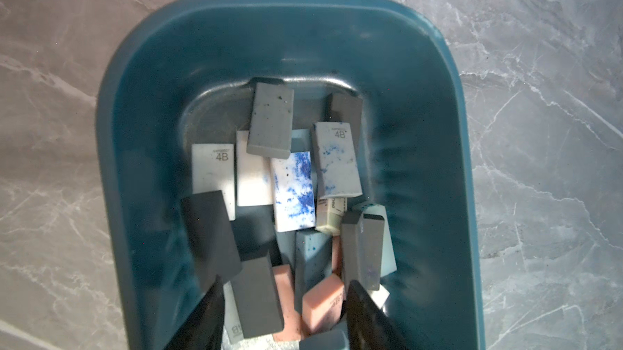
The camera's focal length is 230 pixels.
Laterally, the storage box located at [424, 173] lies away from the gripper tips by 8.3 centimeters right.
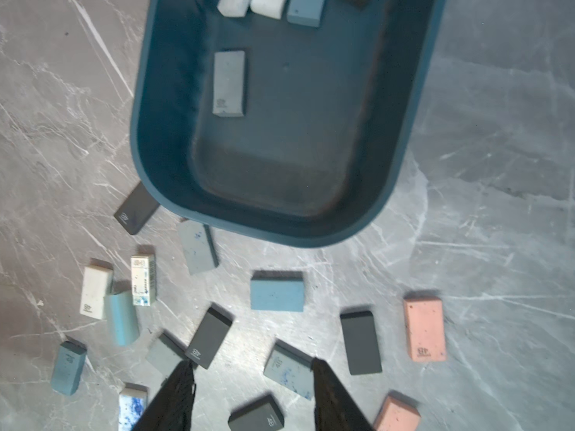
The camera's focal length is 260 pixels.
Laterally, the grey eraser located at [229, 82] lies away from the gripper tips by 2.1 centimeters left.
